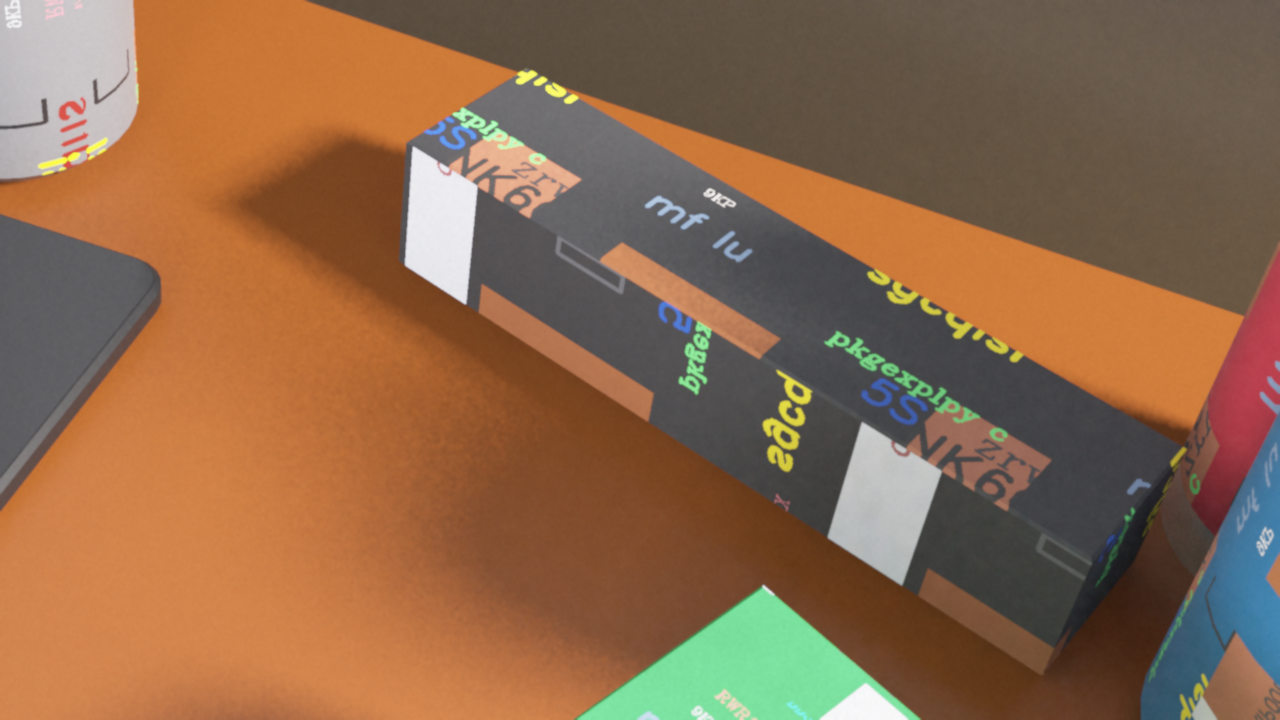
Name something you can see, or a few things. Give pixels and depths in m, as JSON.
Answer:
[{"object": "box", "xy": [788, 363], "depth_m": 0.448}]

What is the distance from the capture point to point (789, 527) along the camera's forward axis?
0.467m

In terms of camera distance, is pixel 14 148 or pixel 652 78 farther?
pixel 652 78

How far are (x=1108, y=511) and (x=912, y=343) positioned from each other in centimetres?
6.1

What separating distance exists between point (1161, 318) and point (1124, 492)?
4.81 inches

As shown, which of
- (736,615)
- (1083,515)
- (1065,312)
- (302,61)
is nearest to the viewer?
(736,615)

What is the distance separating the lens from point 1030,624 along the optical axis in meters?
0.437

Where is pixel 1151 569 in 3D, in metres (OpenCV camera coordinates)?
(0.123, 0.050, 0.472)

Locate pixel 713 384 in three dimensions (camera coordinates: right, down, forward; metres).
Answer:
(0.017, 0.006, 0.463)

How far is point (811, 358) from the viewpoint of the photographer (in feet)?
1.476

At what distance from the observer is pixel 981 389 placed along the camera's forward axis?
45.0cm

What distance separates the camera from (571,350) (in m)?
0.489

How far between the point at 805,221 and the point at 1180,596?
15.1 cm

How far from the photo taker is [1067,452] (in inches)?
17.27

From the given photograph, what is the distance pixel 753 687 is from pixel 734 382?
13.7 centimetres

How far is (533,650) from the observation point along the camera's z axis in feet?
1.412

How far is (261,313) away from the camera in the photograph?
1.626ft

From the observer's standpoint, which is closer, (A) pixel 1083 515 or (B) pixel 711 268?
(A) pixel 1083 515
